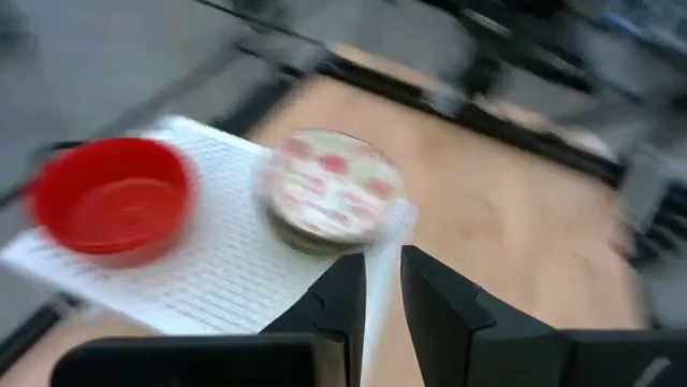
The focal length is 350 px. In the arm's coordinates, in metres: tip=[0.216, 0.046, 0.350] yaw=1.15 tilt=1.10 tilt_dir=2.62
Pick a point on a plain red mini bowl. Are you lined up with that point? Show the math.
Plain red mini bowl: at (111, 191)
Where the gripper would land if lowered straight down: below the picture
Error right in the picture: about -0.205 m
Error up in the picture: about 0.168 m
Picture right, in the arm's axes = (cos(yaw), sin(yaw)) = (cos(1.15), sin(1.15)) = (0.408, 0.913)
Picture up, in the arm's axes = (-sin(yaw), cos(yaw)) = (-0.913, 0.408)
Move = error right * picture right + error up * picture up = -0.205 * (0.408, 0.913) + 0.168 * (-0.913, 0.408) = (-0.237, -0.119) m
New position = tip + move = (0.216, 0.046) + (-0.237, -0.119) = (-0.021, -0.073) m
Length of the move = sqrt((-0.237)^2 + (-0.119)^2) = 0.265 m
Lined up (within 0.02 m)? 0.265 >= 0.02, so no
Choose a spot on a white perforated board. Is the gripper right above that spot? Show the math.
White perforated board: at (230, 280)
Where the gripper would land if lowered straight down: below the picture
Error right in the picture: about -0.079 m
Error up in the picture: about 0.095 m
Picture right, in the arm's axes = (cos(yaw), sin(yaw)) = (cos(1.15), sin(1.15)) = (0.408, 0.913)
Picture up, in the arm's axes = (-sin(yaw), cos(yaw)) = (-0.913, 0.408)
Move = error right * picture right + error up * picture up = -0.079 * (0.408, 0.913) + 0.095 * (-0.913, 0.408) = (-0.119, -0.033) m
New position = tip + move = (0.216, 0.046) + (-0.119, -0.033) = (0.097, 0.013) m
Length of the move = sqrt((-0.119)^2 + (-0.033)^2) = 0.123 m
Lined up (within 0.02 m)? 0.123 >= 0.02, so no
